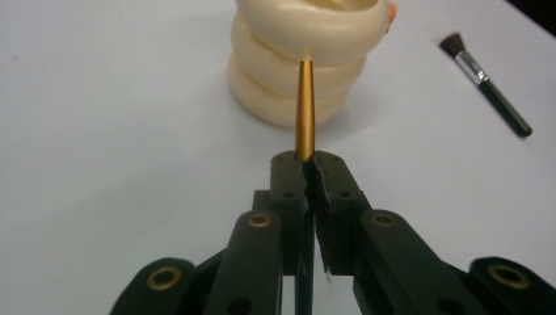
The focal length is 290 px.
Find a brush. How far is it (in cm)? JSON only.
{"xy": [453, 45], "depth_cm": 33.7}
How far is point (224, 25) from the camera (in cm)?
28.2
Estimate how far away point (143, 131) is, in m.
0.202
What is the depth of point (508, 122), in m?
0.297
